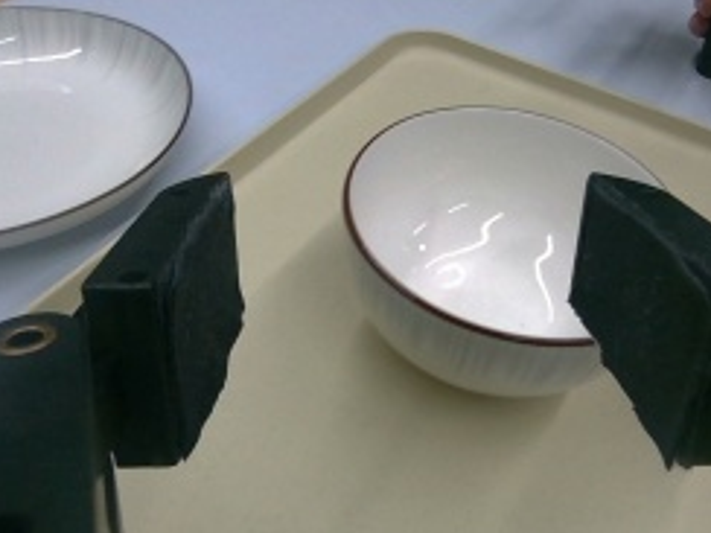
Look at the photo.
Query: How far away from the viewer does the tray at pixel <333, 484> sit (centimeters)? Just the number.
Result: 20.8
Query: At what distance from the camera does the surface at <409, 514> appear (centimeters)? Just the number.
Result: 20.3
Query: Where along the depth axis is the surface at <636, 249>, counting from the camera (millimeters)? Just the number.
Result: 92
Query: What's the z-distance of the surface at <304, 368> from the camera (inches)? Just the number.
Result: 9.4
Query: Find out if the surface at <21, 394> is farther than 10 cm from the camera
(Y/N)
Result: N.
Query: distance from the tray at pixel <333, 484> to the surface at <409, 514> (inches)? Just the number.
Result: 1.0
